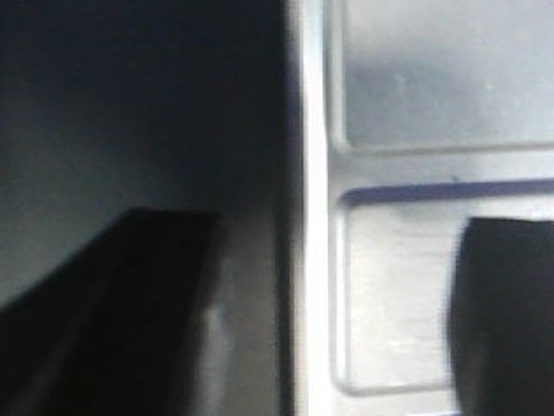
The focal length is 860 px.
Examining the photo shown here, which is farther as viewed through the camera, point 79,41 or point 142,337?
point 79,41

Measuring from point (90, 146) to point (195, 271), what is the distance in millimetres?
46

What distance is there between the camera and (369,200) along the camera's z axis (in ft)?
0.479

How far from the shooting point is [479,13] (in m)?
0.133

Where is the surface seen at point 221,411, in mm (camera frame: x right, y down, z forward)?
(-9, 35, 159)

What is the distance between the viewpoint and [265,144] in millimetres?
142

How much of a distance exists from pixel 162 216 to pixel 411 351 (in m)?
0.062

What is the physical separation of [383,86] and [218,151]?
2.9cm

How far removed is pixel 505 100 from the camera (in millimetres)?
140

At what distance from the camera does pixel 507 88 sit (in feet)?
0.457

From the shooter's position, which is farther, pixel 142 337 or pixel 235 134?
pixel 235 134

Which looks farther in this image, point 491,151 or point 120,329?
point 491,151

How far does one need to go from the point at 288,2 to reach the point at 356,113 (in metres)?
0.022

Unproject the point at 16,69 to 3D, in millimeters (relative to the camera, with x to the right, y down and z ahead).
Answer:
(-41, -22, 137)

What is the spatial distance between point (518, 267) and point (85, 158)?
2.84 inches

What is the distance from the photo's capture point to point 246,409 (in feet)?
0.523

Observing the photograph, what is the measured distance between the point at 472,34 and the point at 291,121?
32mm

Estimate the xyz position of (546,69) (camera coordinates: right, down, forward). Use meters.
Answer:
(0.045, -0.023, 0.139)

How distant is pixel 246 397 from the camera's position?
0.520 feet

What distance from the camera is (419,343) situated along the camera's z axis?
0.157 meters

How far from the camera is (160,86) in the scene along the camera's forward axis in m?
0.138
